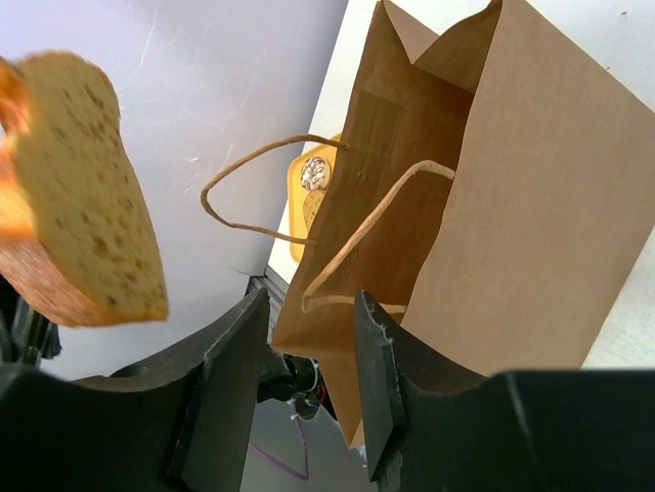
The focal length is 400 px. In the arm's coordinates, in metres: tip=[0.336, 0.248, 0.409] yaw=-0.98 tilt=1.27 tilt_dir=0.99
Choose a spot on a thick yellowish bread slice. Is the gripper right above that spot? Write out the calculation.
Thick yellowish bread slice: at (80, 256)
Where the gripper would land: (625, 318)
Error right in the image ~ -0.017 m
Error up in the image ~ 0.009 m
Image right, in the arm's axes = (cos(yaw), sin(yaw)) = (cos(-0.98), sin(-0.98)) = (0.557, -0.830)
Image up, in the arm's axes = (-sin(yaw), cos(yaw)) = (0.830, 0.557)
Move = error right * image right + error up * image up = -0.017 * (0.557, -0.830) + 0.009 * (0.830, 0.557) = (-0.002, 0.019) m
Target = tip + move = (0.336, 0.248) + (-0.002, 0.019) = (0.334, 0.267) m
Length of the move = sqrt((-0.002)**2 + 0.019**2) = 0.019 m
Lined up (within 0.02 m)? 0.019 < 0.02, so yes
